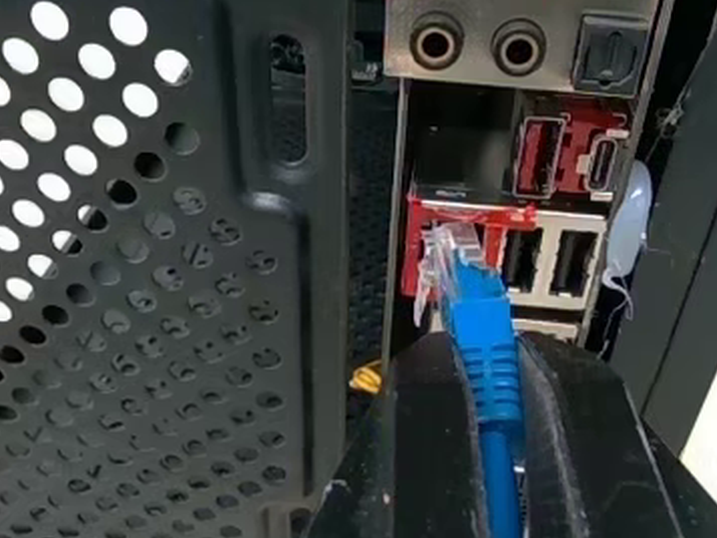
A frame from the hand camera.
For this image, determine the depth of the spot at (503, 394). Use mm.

About 90mm

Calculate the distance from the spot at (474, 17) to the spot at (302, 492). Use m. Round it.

About 0.11m

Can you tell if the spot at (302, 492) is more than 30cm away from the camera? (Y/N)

N

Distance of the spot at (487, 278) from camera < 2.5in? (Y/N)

N

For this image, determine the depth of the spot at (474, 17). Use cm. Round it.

About 11cm

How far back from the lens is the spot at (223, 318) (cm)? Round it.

About 14cm

